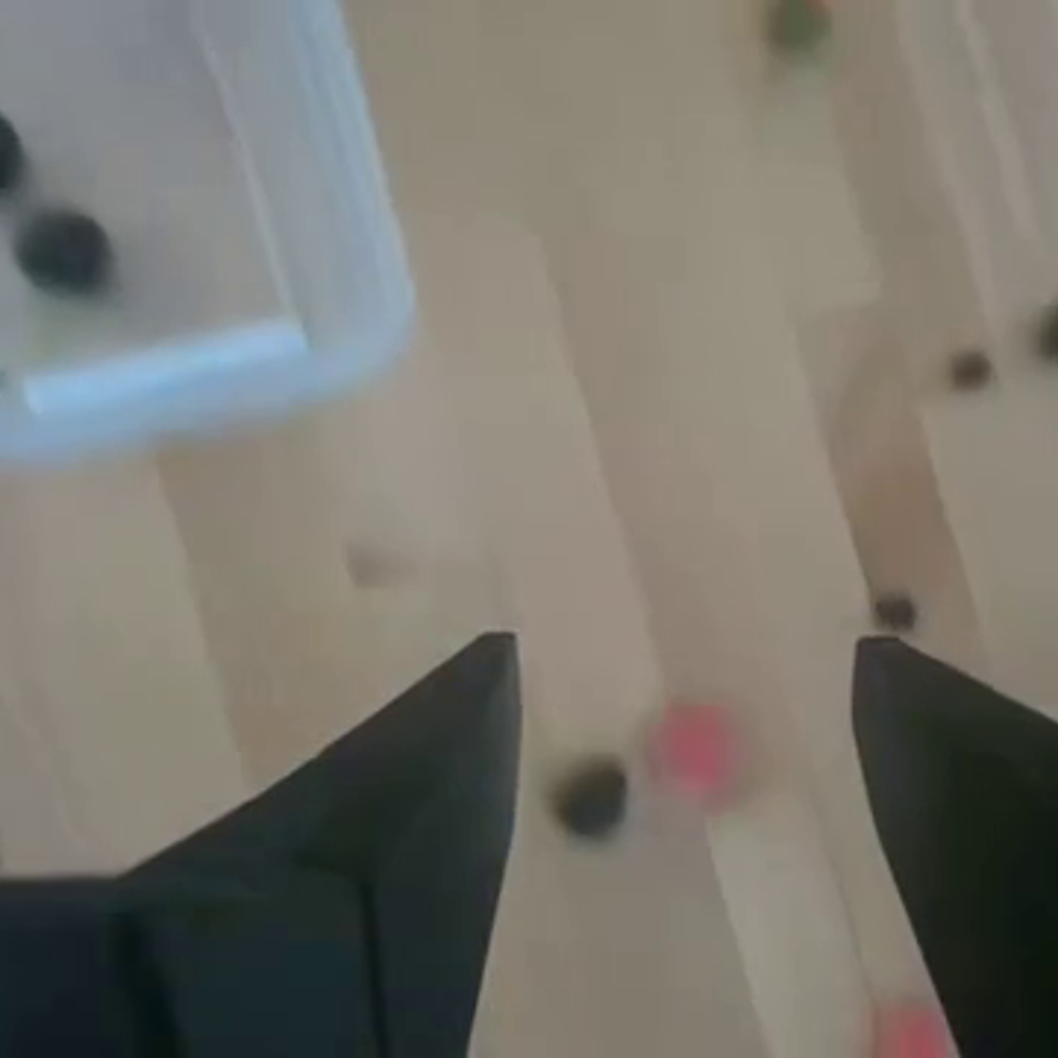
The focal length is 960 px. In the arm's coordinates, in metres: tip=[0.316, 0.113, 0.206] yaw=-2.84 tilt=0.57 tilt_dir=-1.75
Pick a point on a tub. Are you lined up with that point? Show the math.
Tub: pixel (201, 242)
Where the gripper would land: (466, 671)
Gap right in the image ≈ -0.085 m
Gap up in the image ≈ 0.129 m
Image right, in the arm's axes = (cos(yaw), sin(yaw)) = (cos(-2.84), sin(-2.84)) = (-0.955, -0.297)
Image up, in the arm's axes = (-sin(yaw), cos(yaw)) = (0.297, -0.955)
Move = gap right * image right + gap up * image up = -0.085 * (-0.955, -0.297) + 0.129 * (0.297, -0.955) = (0.119, -0.098) m
Target = tip + move = (0.316, 0.113) + (0.119, -0.098) = (0.435, 0.015) m
Distance to move = sqrt(0.119^2 + (-0.098)^2) = 0.154 m
Lined up (within 0.02 m)? 0.154 >= 0.02, so no
